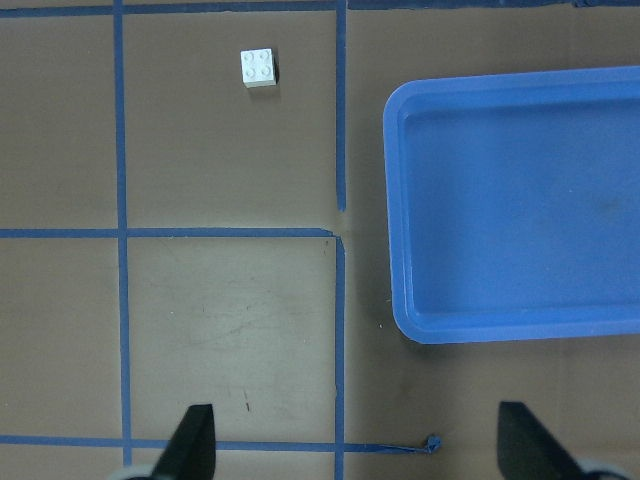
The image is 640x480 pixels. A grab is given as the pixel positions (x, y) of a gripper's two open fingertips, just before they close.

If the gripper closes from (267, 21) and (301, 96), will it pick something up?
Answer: No

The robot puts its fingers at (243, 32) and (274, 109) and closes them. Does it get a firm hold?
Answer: Yes

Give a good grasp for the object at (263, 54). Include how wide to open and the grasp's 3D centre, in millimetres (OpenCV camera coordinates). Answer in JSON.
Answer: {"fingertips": [[235, 73], [285, 67]], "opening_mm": 53, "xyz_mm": [-65, -180, 487]}

